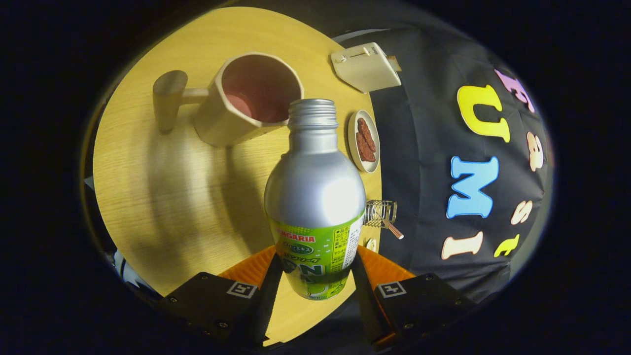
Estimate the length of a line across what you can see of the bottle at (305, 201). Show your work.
Real size ~ 5.8 cm
Edge pixels: (266, 213), (363, 184)
Size in the image = sqrt((363 - 266)**2 + (213 - 184)**2) = 101 px
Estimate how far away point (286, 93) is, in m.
0.16
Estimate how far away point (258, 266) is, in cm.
10.0
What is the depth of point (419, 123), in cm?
57.8
